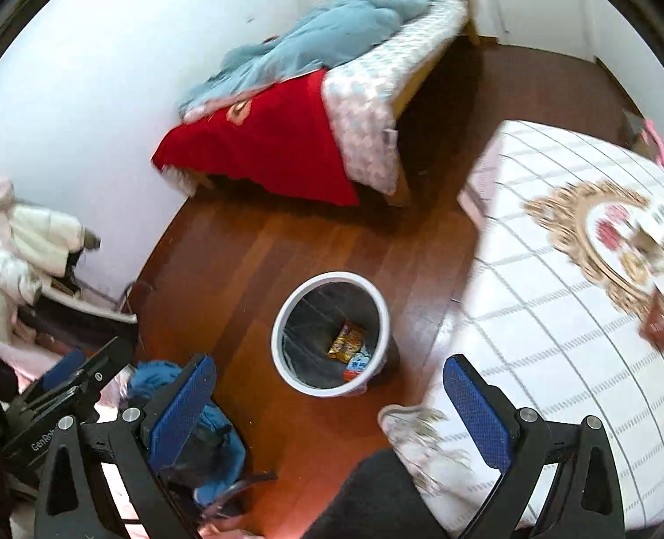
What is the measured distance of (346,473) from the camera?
1.818 ft

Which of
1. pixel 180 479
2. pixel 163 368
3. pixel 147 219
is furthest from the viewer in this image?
pixel 147 219

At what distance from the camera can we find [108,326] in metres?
0.689

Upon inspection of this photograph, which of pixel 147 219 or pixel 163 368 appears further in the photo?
pixel 147 219

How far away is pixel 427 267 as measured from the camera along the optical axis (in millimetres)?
755

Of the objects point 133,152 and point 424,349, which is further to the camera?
point 133,152

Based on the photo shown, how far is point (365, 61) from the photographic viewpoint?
61.3cm

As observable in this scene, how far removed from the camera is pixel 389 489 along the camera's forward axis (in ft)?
0.657

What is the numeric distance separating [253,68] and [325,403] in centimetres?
106.1

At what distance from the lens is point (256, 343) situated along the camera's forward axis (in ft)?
2.869

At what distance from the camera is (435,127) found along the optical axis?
41.19 inches

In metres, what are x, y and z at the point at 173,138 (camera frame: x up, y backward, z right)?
(0.749, -1.222, -0.890)

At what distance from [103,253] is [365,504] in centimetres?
177.3

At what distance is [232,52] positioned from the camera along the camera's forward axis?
1.128 metres

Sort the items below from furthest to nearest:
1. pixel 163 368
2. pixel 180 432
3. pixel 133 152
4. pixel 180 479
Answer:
pixel 133 152
pixel 163 368
pixel 180 479
pixel 180 432

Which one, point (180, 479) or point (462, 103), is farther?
point (462, 103)

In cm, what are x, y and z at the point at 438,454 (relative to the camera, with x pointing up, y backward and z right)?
(-16.7, -19.3, 9.8)

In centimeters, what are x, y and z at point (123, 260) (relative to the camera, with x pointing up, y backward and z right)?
(7.0, -134.7, -130.2)

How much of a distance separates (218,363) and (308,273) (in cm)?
47.0

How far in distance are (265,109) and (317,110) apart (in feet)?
0.687

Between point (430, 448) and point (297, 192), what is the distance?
0.929 metres

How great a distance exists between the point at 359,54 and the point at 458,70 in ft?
3.664

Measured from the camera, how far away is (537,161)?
0.294 meters
